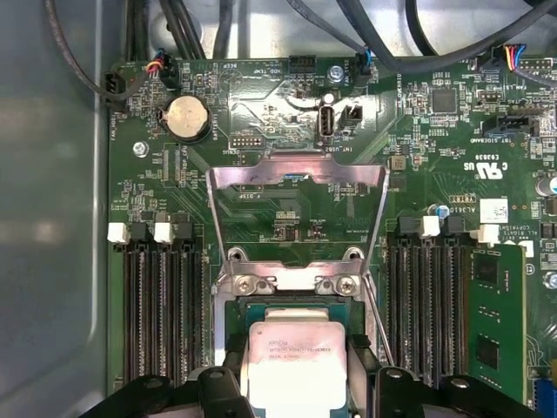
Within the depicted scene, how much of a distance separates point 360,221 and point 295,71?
0.078m

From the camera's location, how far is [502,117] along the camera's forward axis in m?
0.154

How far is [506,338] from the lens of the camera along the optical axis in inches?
5.22

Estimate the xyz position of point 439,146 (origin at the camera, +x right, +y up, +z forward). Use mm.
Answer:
(78, 31, 163)

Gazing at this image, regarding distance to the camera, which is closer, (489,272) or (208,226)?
(489,272)

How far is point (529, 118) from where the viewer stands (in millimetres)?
152

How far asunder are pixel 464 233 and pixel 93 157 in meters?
0.173

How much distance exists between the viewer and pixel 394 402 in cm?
9.3

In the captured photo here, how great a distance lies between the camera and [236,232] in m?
0.164

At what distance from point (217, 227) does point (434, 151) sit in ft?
0.358

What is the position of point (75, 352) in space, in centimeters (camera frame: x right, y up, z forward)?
(-8.5, -5.9, 14.5)

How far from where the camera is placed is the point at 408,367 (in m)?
0.158

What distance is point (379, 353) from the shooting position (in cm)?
15.8

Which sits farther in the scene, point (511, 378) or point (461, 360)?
point (461, 360)

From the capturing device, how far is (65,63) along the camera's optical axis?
0.139 metres

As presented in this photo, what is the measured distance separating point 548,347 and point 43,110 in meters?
0.237

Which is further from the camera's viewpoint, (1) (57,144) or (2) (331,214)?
(2) (331,214)

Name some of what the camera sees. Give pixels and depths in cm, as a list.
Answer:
- green memory stick (496, 314): 13.8 cm
- cpu cover (300, 171): 16.4 cm
